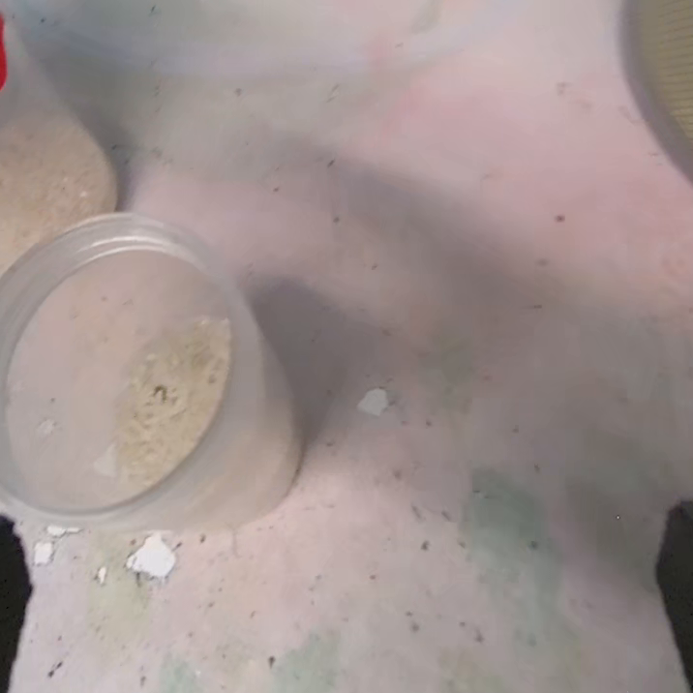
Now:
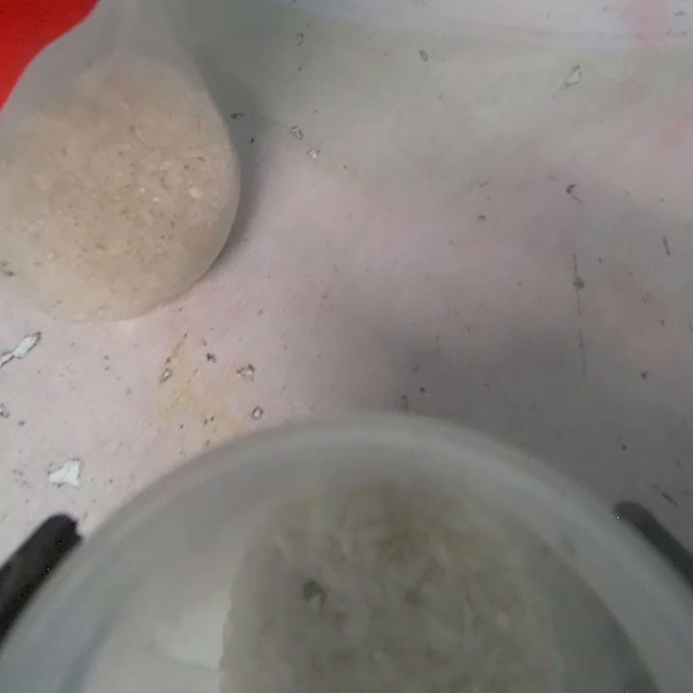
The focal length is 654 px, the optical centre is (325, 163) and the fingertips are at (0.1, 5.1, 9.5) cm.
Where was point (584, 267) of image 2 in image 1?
[339, 209]
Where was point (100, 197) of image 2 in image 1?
[23, 207]
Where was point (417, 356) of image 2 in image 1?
[238, 278]
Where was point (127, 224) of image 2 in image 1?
[41, 220]
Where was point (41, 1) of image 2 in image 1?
out of view
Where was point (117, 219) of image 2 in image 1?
[35, 218]
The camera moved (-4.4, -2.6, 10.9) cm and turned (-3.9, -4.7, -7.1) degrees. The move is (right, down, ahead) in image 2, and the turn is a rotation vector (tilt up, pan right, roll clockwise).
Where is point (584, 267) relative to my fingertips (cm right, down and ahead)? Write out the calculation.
Match in image 1: (339, 209)
Lens distortion: small
Without the rotation = (339, 209) rotated by (3.9, 4.7, 7.1) degrees = (390, 169)
Parallax in x = 390 - 584 = -194 px
Pixels from centre = 390 - 325 = 65 px
Depth = (focal length · move right - pixels from centre · move ahead) / parallax = (654 · (-4.4) - 65 · 10.9) / (-194) = (-2877.6 - 708.5) / (-194) = -3586.1 / (-194) = 18.5 cm
Right of the camera ≈ 7.3 cm
Down from the camera ≈ 2.7 cm
Offset = (right, down, depth) - fingertips = (7.3, 2.7, 18.5) - (0.1, 5.1, 9.5) = (7.2, -2.4, 9.0) cm
Would closing now pinch that exact spot? no
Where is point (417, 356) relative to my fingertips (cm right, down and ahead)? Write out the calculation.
Match in image 1: (238, 278)
Lens distortion: small
Without the rotation = (238, 278) rotated by (3.9, 4.7, 7.1) degrees = (282, 224)
Parallax in x = 282 - 417 = -135 px
Pixels from centre = 282 - 325 = -43 px
Depth = (focal length · move right - pixels from centre · move ahead) / parallax = (654 · (-4.4) - (-43) · 10.9) / (-135) = (-2877.6 - (-468.7)) / (-135) = -2408.9 / (-135) = 17.8 cm
Right of the camera ≈ 2.5 cm
Down from the camera ≈ 4.9 cm
Offset = (right, down, depth) - fingertips = (2.5, 4.9, 17.8) - (0.1, 5.1, 9.5) = (2.4, -0.2, 8.3) cm
Would closing now pinch that exact spot? no
